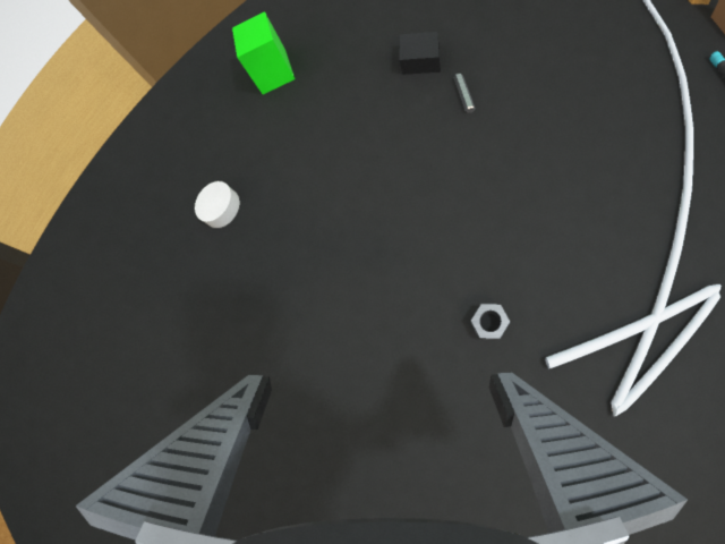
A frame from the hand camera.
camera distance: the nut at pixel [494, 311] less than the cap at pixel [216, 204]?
Yep.
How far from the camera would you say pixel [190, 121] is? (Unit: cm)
~27.3 cm.
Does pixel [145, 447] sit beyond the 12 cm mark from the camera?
Yep.
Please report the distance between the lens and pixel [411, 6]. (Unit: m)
~0.256 m.
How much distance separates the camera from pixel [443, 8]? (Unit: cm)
~24.8 cm.
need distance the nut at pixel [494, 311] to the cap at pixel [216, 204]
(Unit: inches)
~6.8 in.
